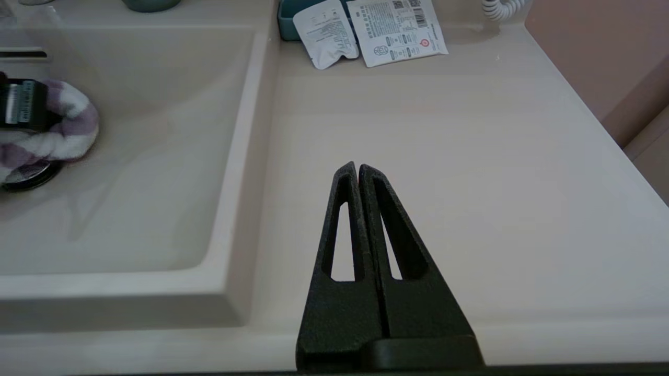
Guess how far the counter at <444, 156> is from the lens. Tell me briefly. Approximately 34.3 cm.
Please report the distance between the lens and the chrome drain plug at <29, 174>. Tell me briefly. 38.6 cm.
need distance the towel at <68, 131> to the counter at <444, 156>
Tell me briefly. About 41.5 cm.
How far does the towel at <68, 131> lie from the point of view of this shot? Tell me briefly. Roughly 37.1 cm from the viewpoint.
